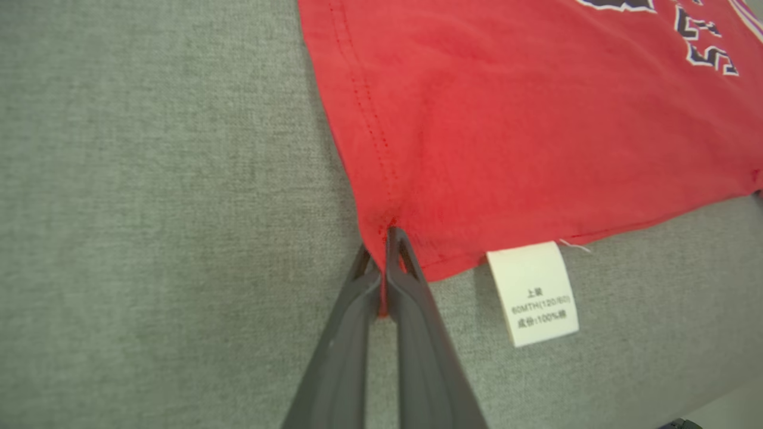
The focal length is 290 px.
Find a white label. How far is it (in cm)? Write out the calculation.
Location: (528, 269)
Edges: (522, 247), (547, 339)
Size in the image = sqrt((547 - 522)^2 + (339 - 247)^2) = 95 px
Physical size ≈ 3.0 cm
Depth = focal length * physical size / size in the image = 290 * 3.0 / 95 = 9.2 cm
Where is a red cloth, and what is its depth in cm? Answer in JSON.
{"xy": [536, 127], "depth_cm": 12.0}
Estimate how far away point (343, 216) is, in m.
0.094
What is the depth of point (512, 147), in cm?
11.5
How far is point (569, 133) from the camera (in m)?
0.124
